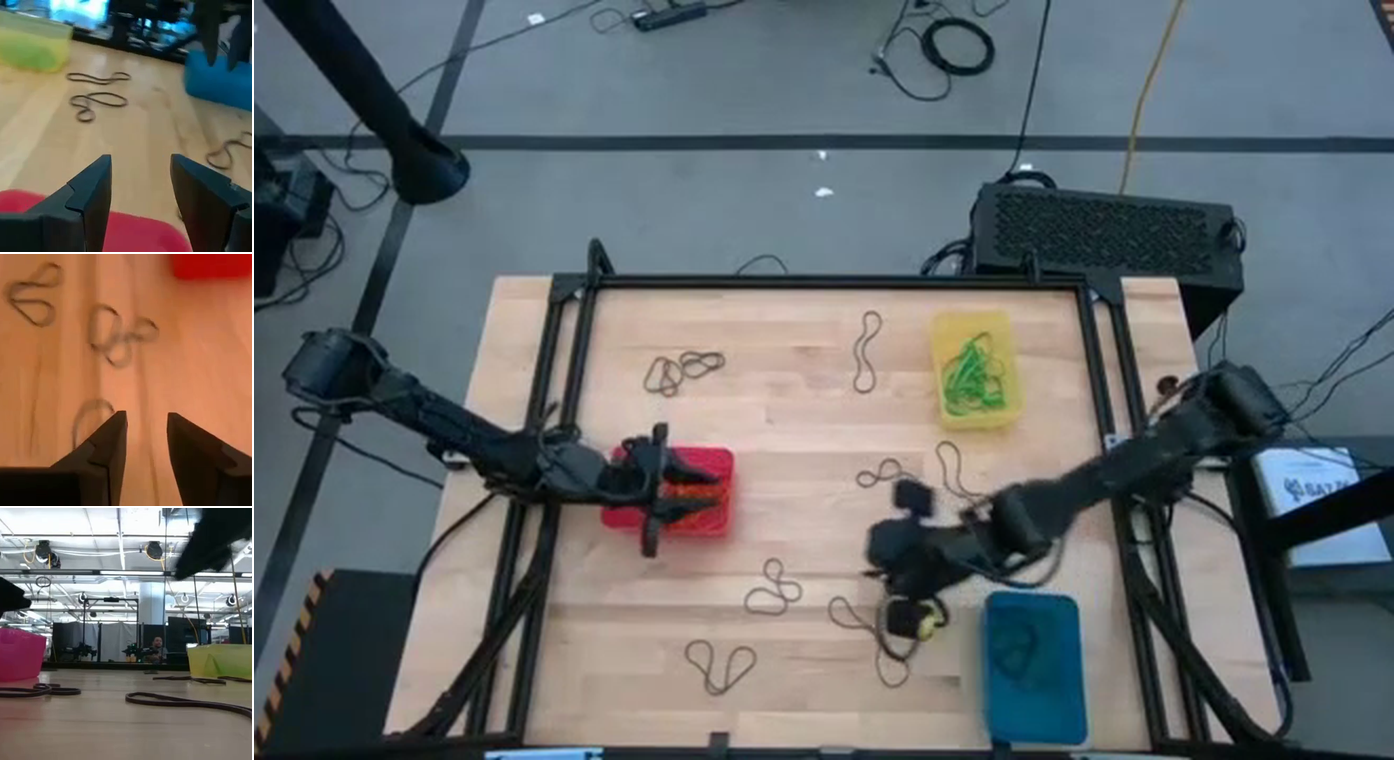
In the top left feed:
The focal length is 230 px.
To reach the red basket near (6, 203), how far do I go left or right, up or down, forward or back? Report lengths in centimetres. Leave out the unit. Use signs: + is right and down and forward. [-7.8, 3.3, 1.4]
